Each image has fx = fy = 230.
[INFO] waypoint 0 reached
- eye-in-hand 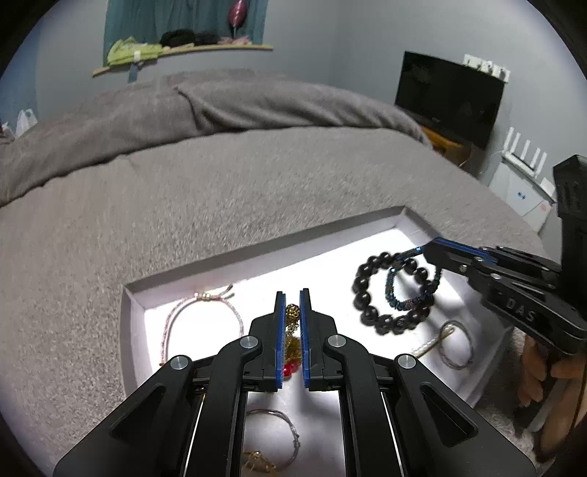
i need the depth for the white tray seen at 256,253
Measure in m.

The distance between the lens and the white tray seen at 256,253 is 0.178 meters.

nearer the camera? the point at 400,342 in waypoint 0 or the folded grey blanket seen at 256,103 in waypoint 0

Of the point at 400,342 in waypoint 0 and the folded grey blanket seen at 256,103 in waypoint 0, the shallower in depth is the point at 400,342 in waypoint 0.

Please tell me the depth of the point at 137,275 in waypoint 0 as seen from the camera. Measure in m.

The distance between the lens and the point at 137,275 in waypoint 0 is 0.180 meters.

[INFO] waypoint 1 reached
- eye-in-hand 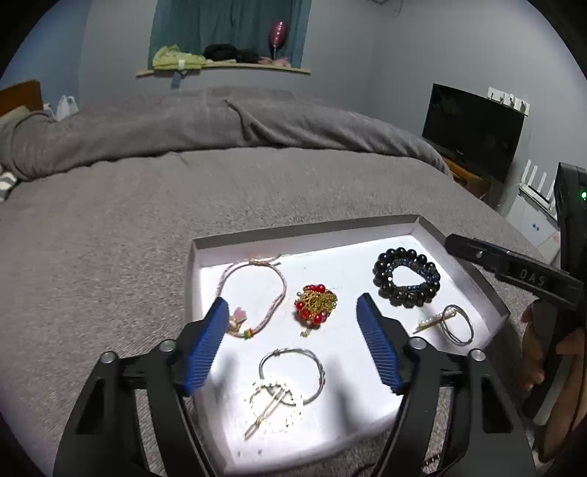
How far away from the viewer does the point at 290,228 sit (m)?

The distance between the lens and the point at 290,228 is 0.226 meters.

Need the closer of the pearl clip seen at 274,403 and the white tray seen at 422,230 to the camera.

Of the pearl clip seen at 274,403 and the white tray seen at 422,230, the lower depth value goes to the pearl clip.

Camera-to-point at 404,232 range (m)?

The camera depth at the point at 404,232 is 0.291 meters.

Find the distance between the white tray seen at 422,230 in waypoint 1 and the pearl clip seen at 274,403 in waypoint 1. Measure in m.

The actual distance between the white tray seen at 422,230 in waypoint 1 and the pearl clip seen at 274,403 in waypoint 1 is close to 0.278 meters.

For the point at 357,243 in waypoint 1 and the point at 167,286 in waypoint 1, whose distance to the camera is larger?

In terms of distance to the camera, between the point at 357,243 in waypoint 1 and the point at 167,286 in waypoint 1 the larger belongs to the point at 357,243 in waypoint 1.

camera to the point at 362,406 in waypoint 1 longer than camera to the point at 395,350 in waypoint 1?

yes

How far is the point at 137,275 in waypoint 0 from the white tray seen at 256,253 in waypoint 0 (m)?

distance from the point at 137,275 in waypoint 0 to the white tray seen at 256,253 in waypoint 0 is roughly 0.124 meters

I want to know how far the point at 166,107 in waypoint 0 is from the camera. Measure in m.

Along the camera's viewing axis, the point at 166,107 in waypoint 0 is 0.394 meters out.

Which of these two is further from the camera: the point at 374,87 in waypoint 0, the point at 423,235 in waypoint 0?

Between the point at 374,87 in waypoint 0 and the point at 423,235 in waypoint 0, the one lying at greater depth is the point at 374,87 in waypoint 0.

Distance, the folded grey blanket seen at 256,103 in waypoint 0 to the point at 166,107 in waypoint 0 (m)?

The folded grey blanket seen at 256,103 in waypoint 0 and the point at 166,107 in waypoint 0 sit about 0.217 meters from each other.

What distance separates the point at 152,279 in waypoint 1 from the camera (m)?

The distance between the lens and the point at 152,279 in waypoint 1 is 0.195 meters.

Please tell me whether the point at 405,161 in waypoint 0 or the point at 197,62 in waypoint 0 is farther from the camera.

Between the point at 405,161 in waypoint 0 and the point at 197,62 in waypoint 0, the object deeper in the scene is the point at 197,62 in waypoint 0.

